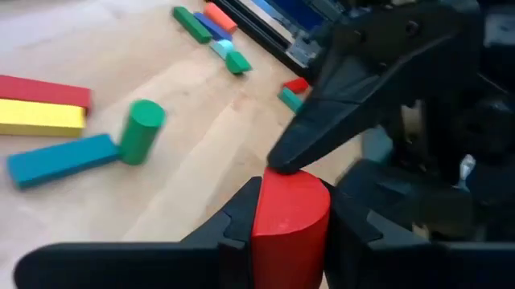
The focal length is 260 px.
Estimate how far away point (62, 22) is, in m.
0.296
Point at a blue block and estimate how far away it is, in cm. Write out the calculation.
Position in the image: (40, 165)
Edges: (59, 144), (66, 175)
Size in the image = √((66 − 59)² + (175 − 144)²) = 32 px
Actual size ≈ 2.6 cm
Depth = focal length × actual size / size in the image = 260 × 2.6 / 32 = 21.1 cm
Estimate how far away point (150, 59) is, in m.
0.344
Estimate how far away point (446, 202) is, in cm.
12.0
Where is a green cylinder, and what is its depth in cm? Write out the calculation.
Position in the image: (147, 116)
Edges: (125, 127), (154, 137)
Size in the image = √((154 − 125)² + (137 − 127)²) = 31 px
Actual size ≈ 2.5 cm
Depth = focal length × actual size / size in the image = 260 × 2.5 / 31 = 21.0 cm
